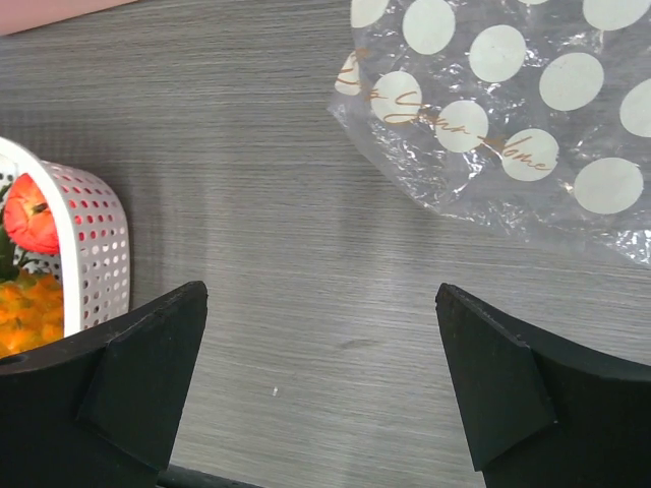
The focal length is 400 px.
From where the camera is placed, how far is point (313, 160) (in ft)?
0.964

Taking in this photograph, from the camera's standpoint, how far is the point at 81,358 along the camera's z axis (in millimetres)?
76

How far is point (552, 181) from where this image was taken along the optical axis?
217 millimetres

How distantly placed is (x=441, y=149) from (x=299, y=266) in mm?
139

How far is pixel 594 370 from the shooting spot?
0.070 metres

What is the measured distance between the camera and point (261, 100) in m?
0.296

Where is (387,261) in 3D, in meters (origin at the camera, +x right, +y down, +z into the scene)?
(0.044, 0.013, 0.292)

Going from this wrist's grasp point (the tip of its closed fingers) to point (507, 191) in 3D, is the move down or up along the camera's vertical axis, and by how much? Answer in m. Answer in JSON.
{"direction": "up", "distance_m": 0.048}

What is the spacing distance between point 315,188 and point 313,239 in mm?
38

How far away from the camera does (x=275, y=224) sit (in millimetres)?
309

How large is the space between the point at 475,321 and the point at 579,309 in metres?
0.201

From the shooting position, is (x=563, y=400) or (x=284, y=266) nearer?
(x=563, y=400)

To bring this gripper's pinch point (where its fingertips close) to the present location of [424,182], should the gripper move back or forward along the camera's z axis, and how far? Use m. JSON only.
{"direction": "forward", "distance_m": 0.093}

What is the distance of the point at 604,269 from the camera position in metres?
0.257

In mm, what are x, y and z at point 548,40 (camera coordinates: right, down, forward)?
(116, -107, 206)

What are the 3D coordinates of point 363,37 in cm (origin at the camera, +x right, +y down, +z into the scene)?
(2.1, -12.0, 23.0)

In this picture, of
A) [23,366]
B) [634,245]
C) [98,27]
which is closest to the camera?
[23,366]

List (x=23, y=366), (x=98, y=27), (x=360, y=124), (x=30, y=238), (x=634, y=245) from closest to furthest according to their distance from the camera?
(x=23, y=366), (x=634, y=245), (x=360, y=124), (x=30, y=238), (x=98, y=27)

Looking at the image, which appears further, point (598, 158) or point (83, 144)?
point (83, 144)

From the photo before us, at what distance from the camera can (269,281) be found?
1.043 ft

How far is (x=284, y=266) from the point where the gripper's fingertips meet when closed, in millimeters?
166

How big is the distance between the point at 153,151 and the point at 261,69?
0.372 ft

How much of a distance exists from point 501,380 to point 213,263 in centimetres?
27.1

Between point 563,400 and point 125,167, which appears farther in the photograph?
point 125,167

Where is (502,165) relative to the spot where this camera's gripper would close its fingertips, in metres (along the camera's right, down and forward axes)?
(0.103, -0.062, 0.076)

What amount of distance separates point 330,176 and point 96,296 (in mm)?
193

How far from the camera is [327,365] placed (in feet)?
1.041
